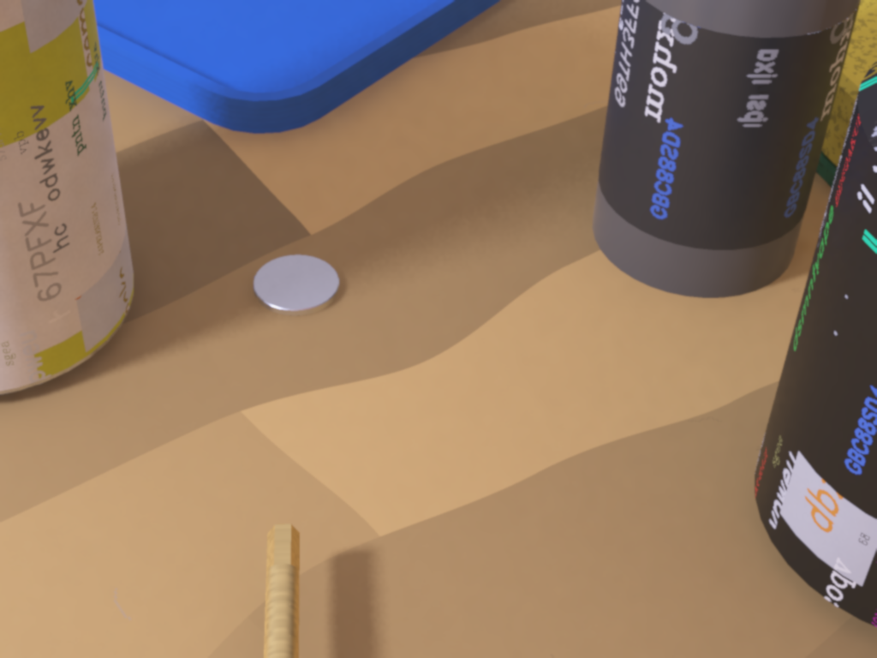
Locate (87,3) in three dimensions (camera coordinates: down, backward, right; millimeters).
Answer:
(-64, -274, -69)

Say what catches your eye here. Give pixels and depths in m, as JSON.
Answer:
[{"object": "coin", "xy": [296, 285], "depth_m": 0.335}]

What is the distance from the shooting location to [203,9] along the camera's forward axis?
1.404 feet

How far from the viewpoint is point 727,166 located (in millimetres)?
314

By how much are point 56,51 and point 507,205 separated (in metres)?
0.14

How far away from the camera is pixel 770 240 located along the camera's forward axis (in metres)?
0.33

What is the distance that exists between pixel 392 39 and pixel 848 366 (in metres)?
0.21

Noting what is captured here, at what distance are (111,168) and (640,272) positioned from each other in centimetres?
12.8

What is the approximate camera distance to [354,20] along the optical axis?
426 mm

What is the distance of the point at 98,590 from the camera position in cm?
27.0

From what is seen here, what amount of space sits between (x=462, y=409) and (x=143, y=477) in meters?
0.07

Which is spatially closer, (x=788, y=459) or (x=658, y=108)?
(x=788, y=459)

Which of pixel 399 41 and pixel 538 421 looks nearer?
pixel 538 421

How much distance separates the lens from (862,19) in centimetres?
38.2

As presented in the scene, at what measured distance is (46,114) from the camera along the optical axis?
10.58 inches

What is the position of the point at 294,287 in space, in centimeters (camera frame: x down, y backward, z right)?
(-1.0, -33.5, -3.4)

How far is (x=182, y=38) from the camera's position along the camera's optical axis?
415 mm
